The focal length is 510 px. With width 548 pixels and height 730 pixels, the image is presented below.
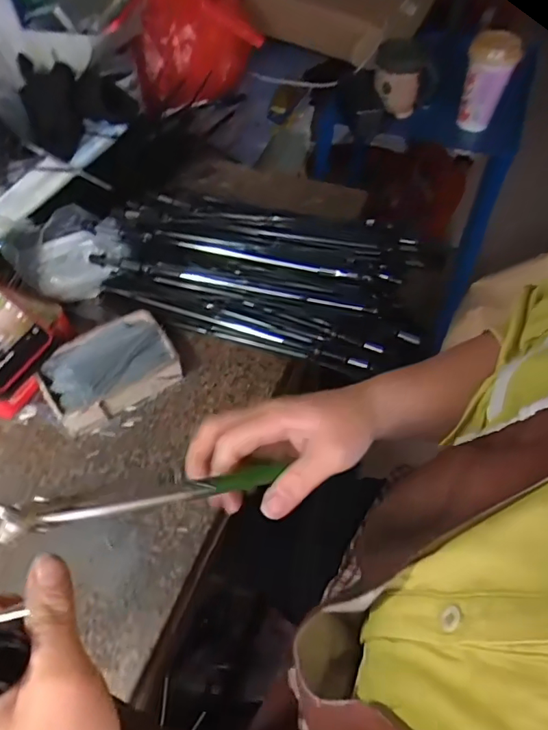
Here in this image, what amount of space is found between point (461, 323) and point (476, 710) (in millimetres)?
1239

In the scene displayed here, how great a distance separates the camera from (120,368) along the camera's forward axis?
1.689ft

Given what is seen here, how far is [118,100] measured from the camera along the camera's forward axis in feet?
2.185

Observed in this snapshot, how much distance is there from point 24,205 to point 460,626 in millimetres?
689

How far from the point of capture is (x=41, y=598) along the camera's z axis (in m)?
0.214

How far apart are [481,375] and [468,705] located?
23.3cm

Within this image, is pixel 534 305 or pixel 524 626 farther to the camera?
pixel 534 305

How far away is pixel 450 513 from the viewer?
269mm

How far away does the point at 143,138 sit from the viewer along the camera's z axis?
735mm

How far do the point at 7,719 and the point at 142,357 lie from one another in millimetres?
372

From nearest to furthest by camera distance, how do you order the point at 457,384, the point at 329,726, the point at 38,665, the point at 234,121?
the point at 38,665 < the point at 329,726 < the point at 457,384 < the point at 234,121

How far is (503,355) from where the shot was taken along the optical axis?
37.4 centimetres

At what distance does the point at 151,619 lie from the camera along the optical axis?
40.6cm

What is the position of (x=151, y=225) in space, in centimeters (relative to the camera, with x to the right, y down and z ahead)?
(-14.1, -16.0, 58.1)

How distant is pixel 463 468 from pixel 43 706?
22.0 cm

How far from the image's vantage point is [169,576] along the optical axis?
420 millimetres

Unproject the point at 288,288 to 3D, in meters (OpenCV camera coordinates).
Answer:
(0.015, -0.083, 0.548)

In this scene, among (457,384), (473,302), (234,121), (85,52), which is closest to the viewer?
(457,384)

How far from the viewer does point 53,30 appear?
0.707 meters

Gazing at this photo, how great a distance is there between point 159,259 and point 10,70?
0.464 m

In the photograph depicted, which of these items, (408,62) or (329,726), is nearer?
(329,726)

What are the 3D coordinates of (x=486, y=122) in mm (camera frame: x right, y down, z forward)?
(380, -434, 907)

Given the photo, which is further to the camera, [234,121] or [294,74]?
[294,74]
